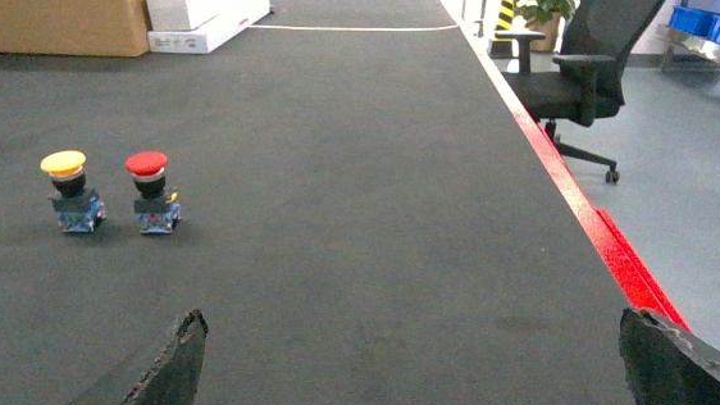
Relative to the gripper, the dark conveyor belt is on the right.
Ignoring sideways offset, the dark conveyor belt is ahead of the fingertips along the gripper's pointing direction by 26.4 cm.
